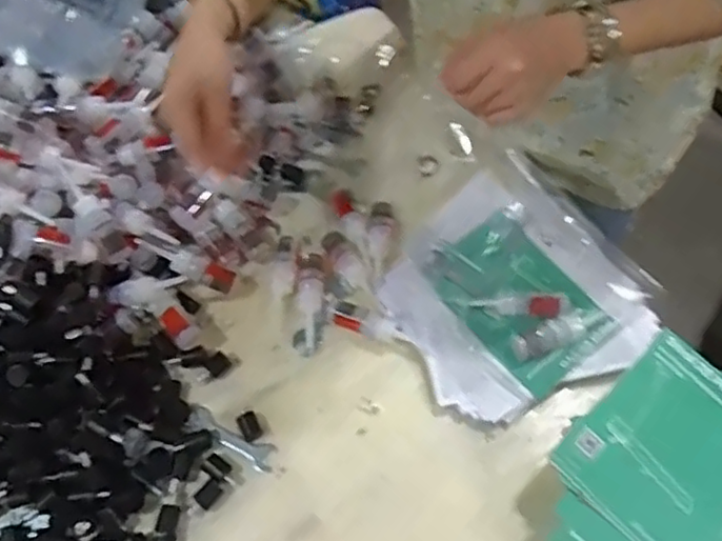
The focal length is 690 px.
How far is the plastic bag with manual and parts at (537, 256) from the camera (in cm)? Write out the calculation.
Endpoints: (451, 197), (623, 369)
Physical span: about 24.6 cm
Span in pixels = sqrt((623 - 451)^2 + (369 - 197)^2) = 243 px
Depth = focal length * physical span / span in pixels = 690 * 24.6 / 243 = 69.9 cm
